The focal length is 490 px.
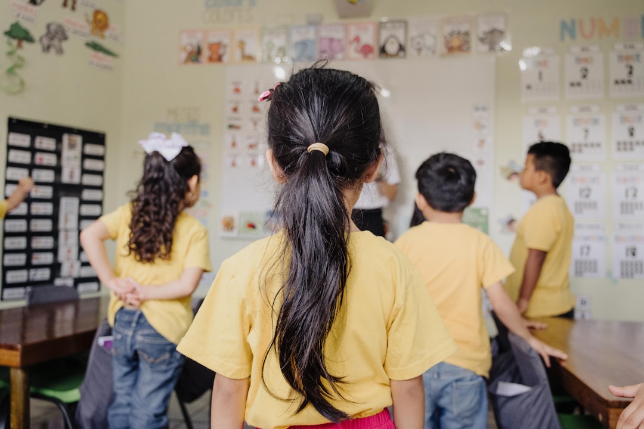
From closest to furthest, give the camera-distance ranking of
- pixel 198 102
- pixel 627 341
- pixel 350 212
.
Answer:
pixel 350 212, pixel 627 341, pixel 198 102

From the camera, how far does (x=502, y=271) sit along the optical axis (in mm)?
1469

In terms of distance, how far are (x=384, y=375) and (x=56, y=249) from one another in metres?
3.01

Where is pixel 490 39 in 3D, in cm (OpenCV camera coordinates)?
(111, -115, 321)

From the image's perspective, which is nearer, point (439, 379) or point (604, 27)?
point (439, 379)

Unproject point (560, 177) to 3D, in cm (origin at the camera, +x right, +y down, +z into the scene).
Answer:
(111, -17, 226)

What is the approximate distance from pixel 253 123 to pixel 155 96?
833 millimetres

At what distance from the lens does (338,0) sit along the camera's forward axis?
3174mm

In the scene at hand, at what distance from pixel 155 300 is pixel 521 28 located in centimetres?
284

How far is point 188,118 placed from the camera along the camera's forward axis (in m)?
3.67

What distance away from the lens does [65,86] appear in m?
3.31

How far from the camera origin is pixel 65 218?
10.8 ft

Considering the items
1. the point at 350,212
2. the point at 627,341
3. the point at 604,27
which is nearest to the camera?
the point at 350,212

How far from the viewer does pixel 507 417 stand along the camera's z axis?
4.80ft

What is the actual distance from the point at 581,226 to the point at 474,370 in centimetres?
208

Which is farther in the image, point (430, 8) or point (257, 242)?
point (430, 8)

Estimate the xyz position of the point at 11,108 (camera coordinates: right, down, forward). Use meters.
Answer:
(-1.89, -0.64, 2.95)

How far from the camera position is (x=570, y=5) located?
10.3 feet

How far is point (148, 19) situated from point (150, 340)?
2.94 metres

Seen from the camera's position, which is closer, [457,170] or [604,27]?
[457,170]

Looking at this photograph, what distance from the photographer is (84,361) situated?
2285 mm

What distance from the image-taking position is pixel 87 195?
3471 millimetres

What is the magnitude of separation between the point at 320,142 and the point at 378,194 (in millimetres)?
1939
